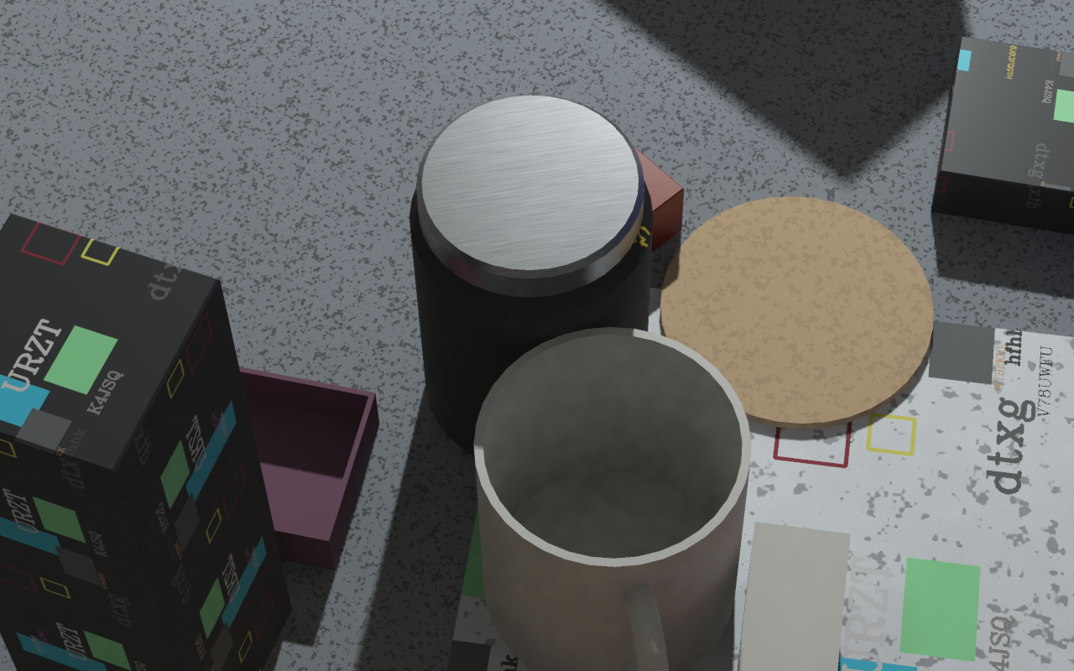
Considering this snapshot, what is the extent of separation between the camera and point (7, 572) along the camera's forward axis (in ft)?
2.505

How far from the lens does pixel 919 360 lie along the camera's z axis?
93.3 centimetres

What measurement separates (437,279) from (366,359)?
0.403 feet

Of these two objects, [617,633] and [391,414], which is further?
[391,414]

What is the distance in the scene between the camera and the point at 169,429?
0.706 m

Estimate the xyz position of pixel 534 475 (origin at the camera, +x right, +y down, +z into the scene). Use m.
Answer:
(-0.001, 0.051, 0.892)

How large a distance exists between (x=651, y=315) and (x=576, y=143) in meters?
0.134

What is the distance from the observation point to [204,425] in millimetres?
733

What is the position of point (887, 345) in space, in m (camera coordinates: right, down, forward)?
(0.133, 0.004, 0.936)

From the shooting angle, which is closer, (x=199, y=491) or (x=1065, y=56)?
(x=199, y=491)

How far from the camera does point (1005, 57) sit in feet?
3.226

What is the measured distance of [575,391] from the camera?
33.76 inches

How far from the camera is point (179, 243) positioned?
97.3cm

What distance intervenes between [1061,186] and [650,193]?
158 millimetres

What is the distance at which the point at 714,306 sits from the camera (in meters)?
0.947

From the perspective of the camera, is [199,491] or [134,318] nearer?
[134,318]

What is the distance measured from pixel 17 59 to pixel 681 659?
38.9cm

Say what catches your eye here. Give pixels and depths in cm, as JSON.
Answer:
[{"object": "jar", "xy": [523, 242], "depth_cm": 81.1}]
